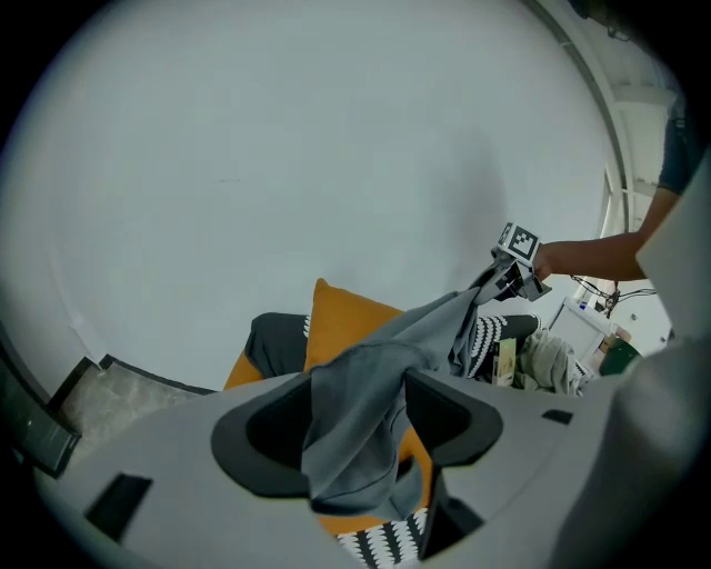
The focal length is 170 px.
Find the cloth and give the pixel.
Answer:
(366, 399)

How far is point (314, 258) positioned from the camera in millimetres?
456

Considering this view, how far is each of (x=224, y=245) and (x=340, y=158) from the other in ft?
1.27

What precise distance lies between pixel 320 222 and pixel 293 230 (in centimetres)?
7.3

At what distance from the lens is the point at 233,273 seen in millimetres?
427

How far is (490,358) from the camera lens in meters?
0.62

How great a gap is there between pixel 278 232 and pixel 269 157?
0.20 metres

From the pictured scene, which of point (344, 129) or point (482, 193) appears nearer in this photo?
point (344, 129)

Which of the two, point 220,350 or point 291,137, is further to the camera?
point 220,350

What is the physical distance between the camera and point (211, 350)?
1.577 ft

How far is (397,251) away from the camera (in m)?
0.49

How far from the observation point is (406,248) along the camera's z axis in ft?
1.60

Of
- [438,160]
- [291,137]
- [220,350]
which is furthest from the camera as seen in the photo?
[220,350]

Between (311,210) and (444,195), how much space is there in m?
0.39

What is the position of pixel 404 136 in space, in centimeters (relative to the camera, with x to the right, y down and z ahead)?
(12.7, -40.0, 35.2)

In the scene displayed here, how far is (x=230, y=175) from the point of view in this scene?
319 millimetres

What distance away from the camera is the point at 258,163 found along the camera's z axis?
0.33 metres

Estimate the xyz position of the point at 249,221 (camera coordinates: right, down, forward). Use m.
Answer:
(-0.283, -0.167, 0.380)
